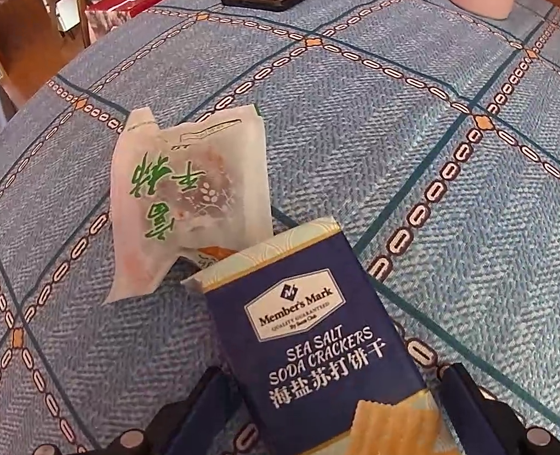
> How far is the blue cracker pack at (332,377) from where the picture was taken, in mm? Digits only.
93
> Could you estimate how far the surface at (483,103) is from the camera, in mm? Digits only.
165
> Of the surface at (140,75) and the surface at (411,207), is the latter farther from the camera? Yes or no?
no
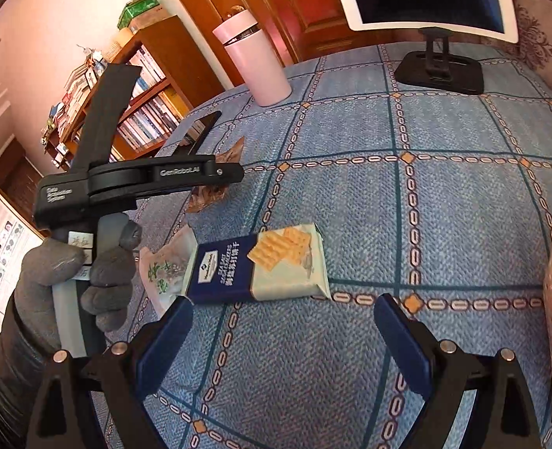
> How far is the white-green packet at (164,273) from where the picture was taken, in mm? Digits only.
204
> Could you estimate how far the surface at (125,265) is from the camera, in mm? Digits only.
140
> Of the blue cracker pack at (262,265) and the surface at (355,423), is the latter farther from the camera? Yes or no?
no
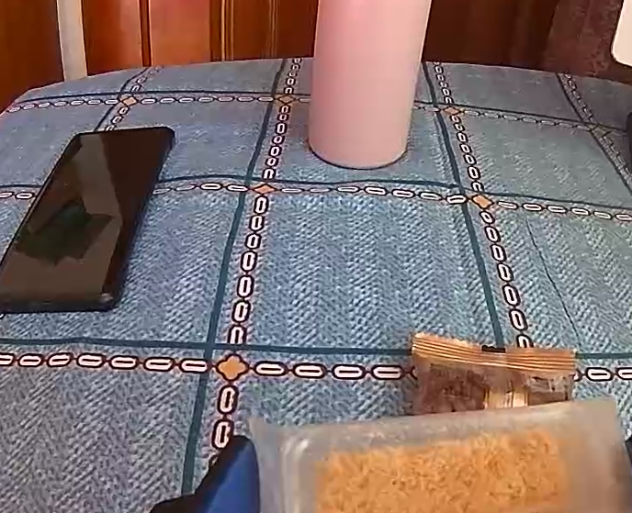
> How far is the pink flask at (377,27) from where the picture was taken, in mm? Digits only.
289
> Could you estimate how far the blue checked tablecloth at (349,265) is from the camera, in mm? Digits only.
274
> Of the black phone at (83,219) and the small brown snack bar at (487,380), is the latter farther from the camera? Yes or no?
no
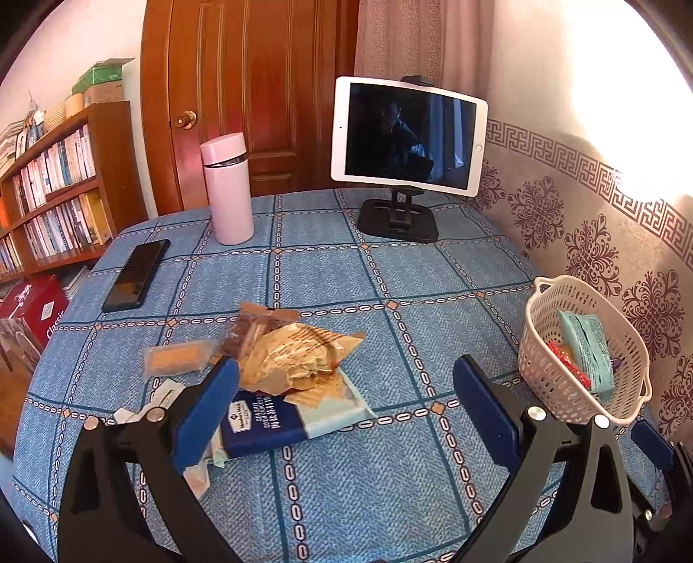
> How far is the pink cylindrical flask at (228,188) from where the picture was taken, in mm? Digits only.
327
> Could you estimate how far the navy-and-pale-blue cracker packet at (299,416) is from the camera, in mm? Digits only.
172
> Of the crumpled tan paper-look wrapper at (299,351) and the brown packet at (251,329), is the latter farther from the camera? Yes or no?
yes
